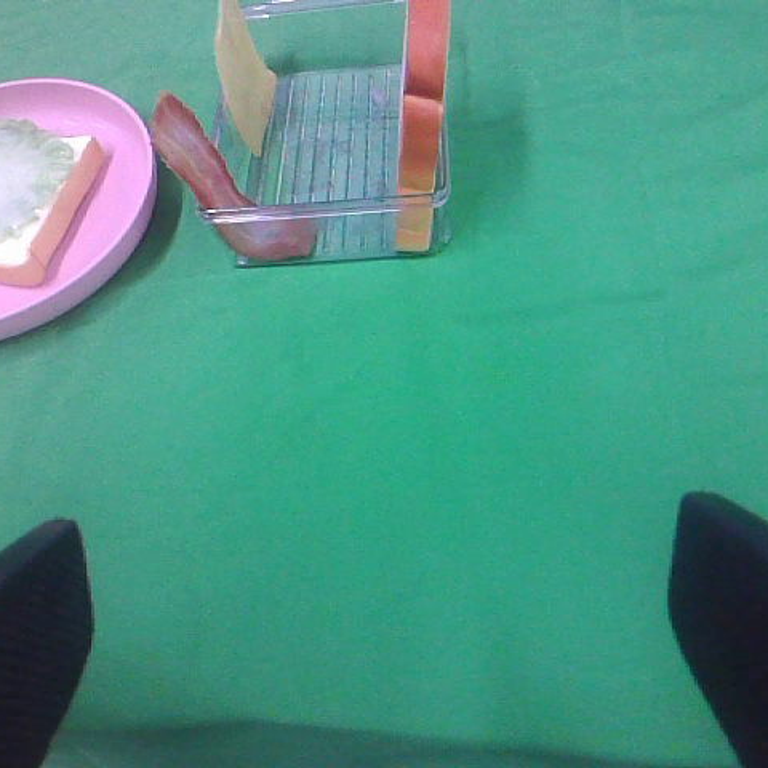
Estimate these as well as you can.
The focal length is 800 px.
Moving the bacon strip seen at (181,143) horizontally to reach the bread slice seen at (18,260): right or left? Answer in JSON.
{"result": "left"}
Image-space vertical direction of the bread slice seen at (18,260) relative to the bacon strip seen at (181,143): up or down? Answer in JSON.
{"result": "down"}
